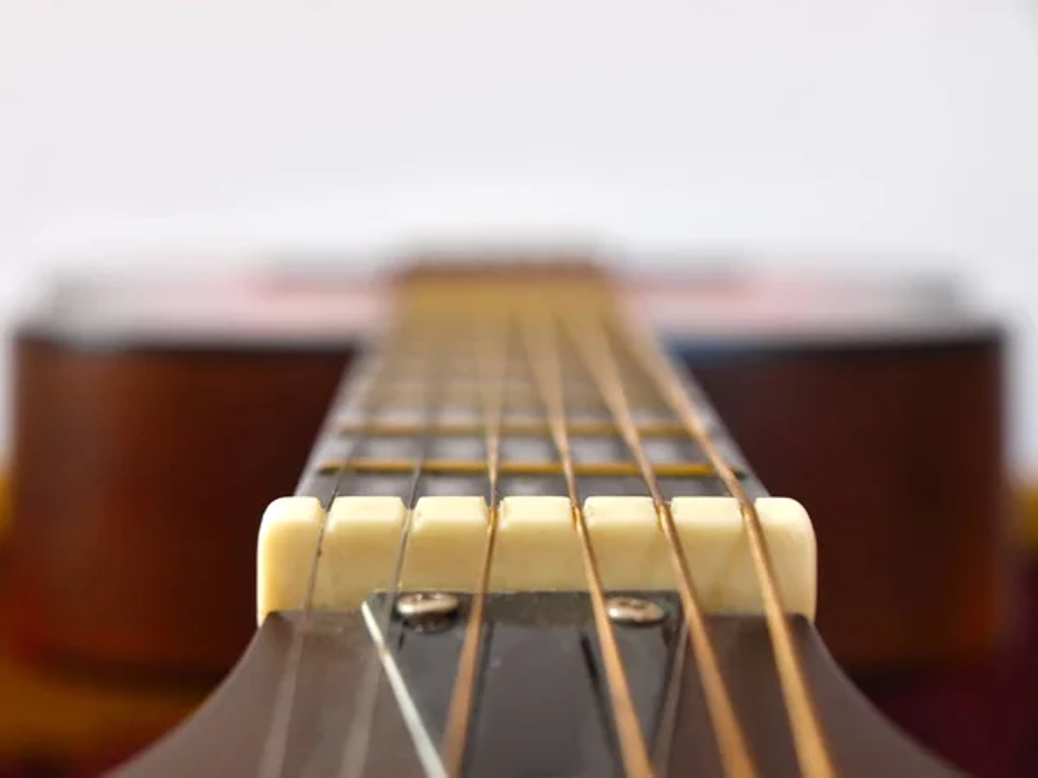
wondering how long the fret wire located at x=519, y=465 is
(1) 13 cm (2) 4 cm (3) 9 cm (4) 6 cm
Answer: 2
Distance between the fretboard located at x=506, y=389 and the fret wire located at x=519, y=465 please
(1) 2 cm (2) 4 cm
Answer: 2
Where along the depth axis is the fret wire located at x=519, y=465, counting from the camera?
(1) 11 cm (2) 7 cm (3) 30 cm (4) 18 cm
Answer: 4
